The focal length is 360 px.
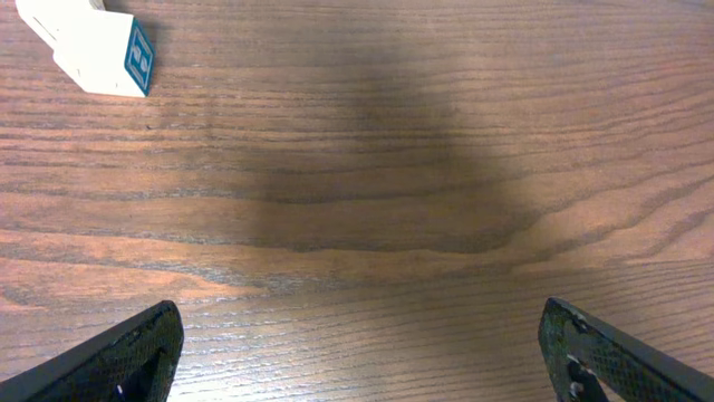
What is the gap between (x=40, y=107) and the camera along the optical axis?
18.8 centimetres

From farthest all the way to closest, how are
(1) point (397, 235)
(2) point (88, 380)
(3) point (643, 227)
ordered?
(3) point (643, 227) > (1) point (397, 235) > (2) point (88, 380)

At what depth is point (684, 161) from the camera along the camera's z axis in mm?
250

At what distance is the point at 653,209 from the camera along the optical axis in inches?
9.31

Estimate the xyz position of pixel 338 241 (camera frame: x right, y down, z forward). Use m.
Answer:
(-0.008, 0.023, 0.197)

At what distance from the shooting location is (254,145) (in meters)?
0.202

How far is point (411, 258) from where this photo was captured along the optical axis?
202 mm

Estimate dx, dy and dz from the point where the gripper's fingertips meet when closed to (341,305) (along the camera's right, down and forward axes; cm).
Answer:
(-0.6, 2.1, 9.5)

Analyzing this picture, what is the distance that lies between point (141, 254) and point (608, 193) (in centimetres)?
27.9

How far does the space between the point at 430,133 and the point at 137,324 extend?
0.606ft

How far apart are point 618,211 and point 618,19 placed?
153mm

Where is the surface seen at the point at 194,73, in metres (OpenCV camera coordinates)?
(-0.091, -0.072, 0.206)

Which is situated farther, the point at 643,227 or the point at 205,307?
the point at 643,227

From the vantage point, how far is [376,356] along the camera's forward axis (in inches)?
7.35

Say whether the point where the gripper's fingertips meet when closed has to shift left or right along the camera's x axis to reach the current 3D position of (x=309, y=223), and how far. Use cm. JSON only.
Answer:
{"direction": "left", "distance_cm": 2.4}

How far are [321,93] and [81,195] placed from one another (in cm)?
13.8

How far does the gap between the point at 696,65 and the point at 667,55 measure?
0.081 feet

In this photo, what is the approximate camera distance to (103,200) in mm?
183

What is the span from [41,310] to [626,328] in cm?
31.2

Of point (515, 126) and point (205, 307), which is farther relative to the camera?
point (515, 126)

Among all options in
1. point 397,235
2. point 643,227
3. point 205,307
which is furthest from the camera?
point 643,227

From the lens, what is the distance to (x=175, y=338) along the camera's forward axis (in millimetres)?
93

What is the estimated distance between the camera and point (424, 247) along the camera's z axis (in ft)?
0.672

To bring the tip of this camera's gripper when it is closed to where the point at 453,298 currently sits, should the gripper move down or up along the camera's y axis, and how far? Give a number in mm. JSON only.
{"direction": "down", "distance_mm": 20}

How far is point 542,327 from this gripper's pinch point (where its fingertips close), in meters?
0.050

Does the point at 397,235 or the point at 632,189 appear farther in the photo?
the point at 632,189

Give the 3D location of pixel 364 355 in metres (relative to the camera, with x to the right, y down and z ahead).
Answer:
(0.005, 0.080, 0.186)
